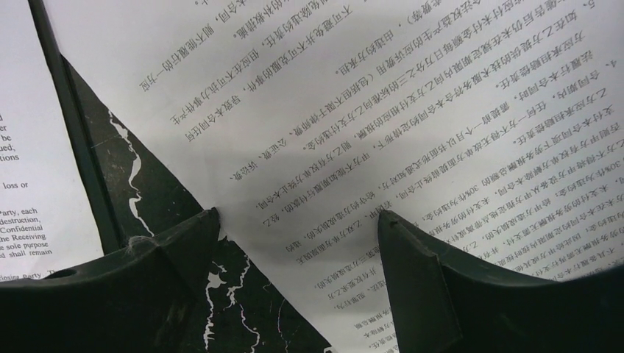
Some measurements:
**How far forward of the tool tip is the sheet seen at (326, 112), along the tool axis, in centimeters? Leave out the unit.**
2.8

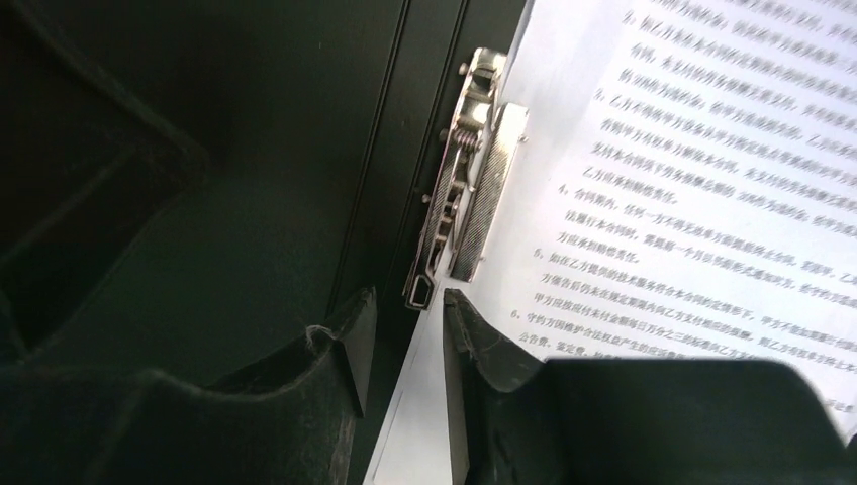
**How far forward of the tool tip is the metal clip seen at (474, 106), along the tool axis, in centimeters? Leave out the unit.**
5.7

